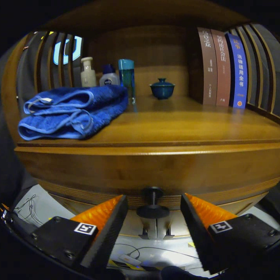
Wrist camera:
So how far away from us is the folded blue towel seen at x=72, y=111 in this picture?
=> Around 0.146 metres.
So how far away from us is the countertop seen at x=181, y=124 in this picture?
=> Around 0.160 metres.
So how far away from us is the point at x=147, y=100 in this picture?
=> Around 0.330 metres.
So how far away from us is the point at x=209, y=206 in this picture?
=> Around 0.091 metres.
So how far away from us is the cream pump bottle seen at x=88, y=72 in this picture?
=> Around 0.297 metres.
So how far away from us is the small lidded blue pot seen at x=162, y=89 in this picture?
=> Around 0.317 metres.
